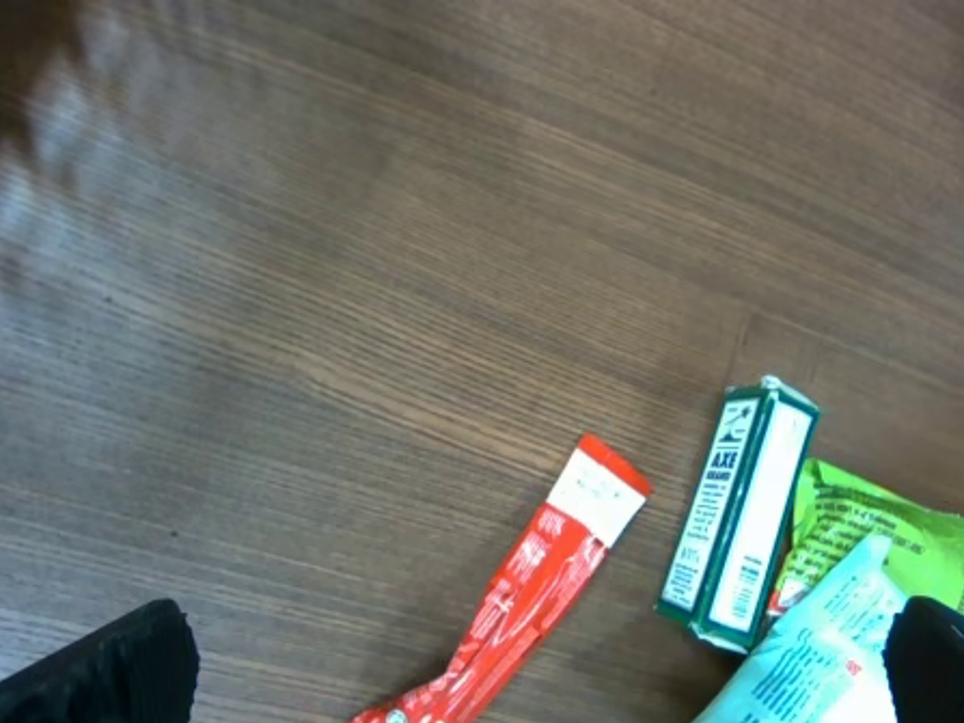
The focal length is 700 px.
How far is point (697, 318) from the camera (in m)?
0.296
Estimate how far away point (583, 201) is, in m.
0.288
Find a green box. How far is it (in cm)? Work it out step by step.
Pixel: (738, 527)
Opposite edges: (702, 638), (786, 384)
Apparent size = sqrt((786 - 702)^2 + (638 - 384)^2) = 268 px
True size: about 9.8 cm
Depth = focal length * true size / apparent size = 700 * 9.8 / 268 = 25.6 cm
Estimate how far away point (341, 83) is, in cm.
26.7
